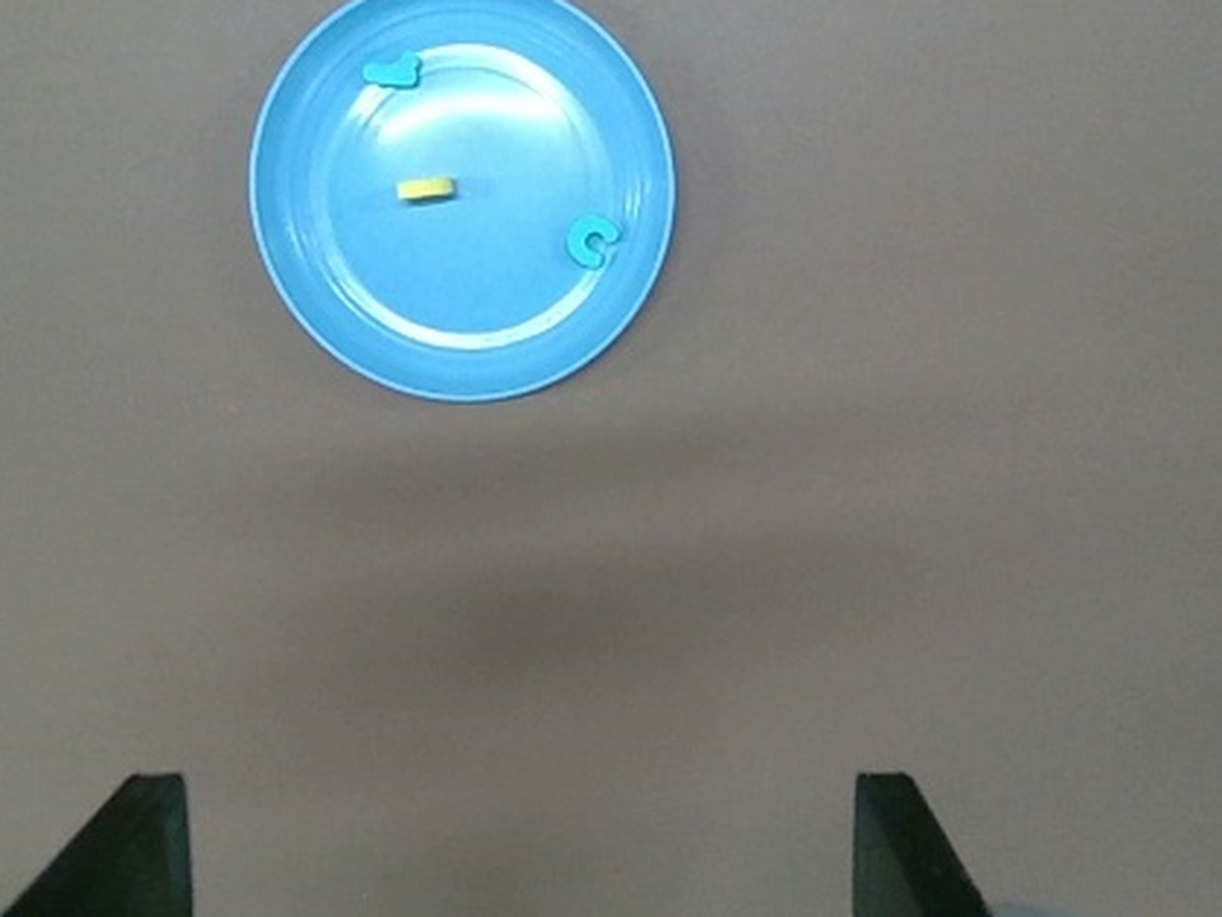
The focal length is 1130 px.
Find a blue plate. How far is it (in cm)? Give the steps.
Position in the image: (306, 254)
Edge pixels: (251, 187), (676, 187)
Apparent size = 676 − 251 = 425 px
Real size ≈ 19.7 cm
Depth = focal length × real size / apparent size = 1130 × 19.7 / 425 = 52.4 cm
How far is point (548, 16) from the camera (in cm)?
51.9
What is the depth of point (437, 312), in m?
0.548
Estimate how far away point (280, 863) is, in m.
0.598
